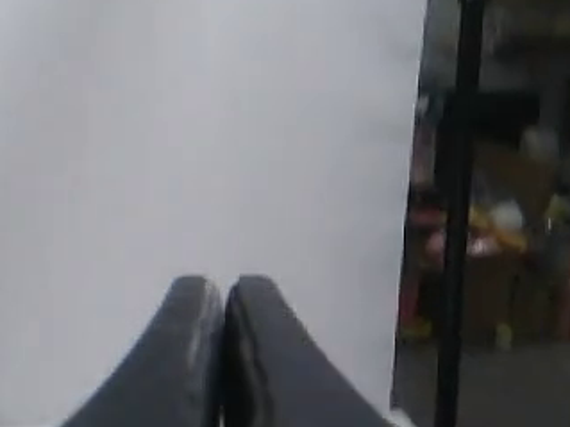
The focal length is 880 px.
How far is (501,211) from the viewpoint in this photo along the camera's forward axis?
376.4cm

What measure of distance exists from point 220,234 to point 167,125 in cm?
10.2

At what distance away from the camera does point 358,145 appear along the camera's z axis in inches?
29.52

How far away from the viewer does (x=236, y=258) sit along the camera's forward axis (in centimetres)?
74.4

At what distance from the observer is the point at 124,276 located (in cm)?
73.0

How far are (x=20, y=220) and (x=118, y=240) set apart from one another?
0.082 meters

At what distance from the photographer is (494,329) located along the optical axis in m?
3.503

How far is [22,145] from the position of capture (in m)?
0.696

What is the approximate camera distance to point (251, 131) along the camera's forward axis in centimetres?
72.6

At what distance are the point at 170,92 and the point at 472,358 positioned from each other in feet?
9.226

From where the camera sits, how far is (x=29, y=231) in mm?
711

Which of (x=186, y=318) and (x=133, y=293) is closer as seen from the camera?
(x=186, y=318)

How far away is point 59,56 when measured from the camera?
68.5cm

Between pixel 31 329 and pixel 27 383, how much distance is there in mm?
45

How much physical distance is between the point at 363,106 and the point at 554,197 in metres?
3.668

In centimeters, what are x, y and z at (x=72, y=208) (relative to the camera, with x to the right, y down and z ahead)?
(-17.4, -0.4, 71.3)

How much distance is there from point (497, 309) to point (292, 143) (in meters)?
2.908

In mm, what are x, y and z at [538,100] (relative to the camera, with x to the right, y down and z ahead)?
(1145, -516, 4095)

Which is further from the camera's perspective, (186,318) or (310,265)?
(310,265)

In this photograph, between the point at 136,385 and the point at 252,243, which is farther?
the point at 252,243

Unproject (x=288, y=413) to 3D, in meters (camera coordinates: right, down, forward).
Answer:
(0.000, 0.018, 0.084)
